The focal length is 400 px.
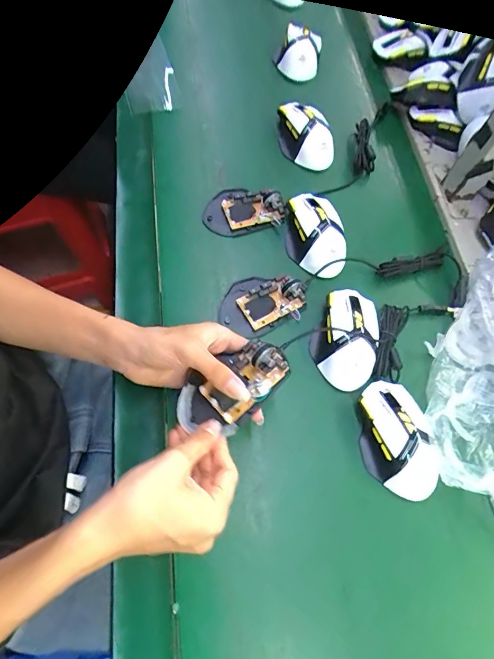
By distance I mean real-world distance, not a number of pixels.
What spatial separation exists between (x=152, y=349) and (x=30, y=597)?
0.191 metres

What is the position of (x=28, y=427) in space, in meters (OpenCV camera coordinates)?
(-0.223, 0.100, 0.405)

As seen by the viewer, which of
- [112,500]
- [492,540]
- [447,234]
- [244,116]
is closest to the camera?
[112,500]

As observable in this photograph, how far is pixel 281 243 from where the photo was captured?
0.518 meters

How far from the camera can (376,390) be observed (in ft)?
1.424

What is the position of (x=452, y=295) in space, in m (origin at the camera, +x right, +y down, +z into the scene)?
(0.262, -0.043, 0.505)

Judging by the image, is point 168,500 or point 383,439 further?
point 383,439

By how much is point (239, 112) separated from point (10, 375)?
1.719 feet

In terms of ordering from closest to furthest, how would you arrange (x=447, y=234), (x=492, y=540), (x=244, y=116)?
(x=492, y=540) → (x=447, y=234) → (x=244, y=116)

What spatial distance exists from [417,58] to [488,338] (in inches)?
18.70

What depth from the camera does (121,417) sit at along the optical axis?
40.8 cm

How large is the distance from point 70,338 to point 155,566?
8.76 inches

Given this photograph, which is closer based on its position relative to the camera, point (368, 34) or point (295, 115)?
point (295, 115)

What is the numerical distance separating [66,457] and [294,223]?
376 mm

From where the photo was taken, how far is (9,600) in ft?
0.841

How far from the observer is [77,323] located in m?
0.376

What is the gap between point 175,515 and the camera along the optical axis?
0.285 m

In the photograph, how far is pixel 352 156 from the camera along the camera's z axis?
57.4 cm

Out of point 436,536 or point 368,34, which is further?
point 368,34

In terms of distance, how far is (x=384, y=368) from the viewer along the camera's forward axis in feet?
1.478

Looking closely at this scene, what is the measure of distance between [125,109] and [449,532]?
26.02 inches

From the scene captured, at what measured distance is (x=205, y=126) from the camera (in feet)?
2.109

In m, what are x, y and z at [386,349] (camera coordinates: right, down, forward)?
(0.158, 0.023, 0.450)
